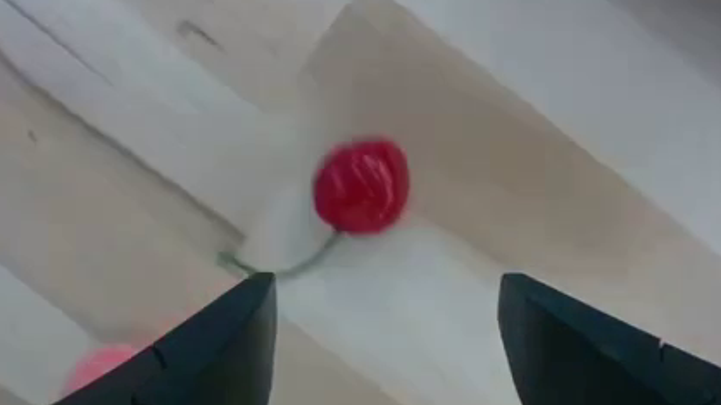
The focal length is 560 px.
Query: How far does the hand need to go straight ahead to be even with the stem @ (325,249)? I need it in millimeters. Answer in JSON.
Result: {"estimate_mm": 48}
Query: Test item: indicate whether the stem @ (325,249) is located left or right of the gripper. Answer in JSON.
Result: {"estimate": "left"}
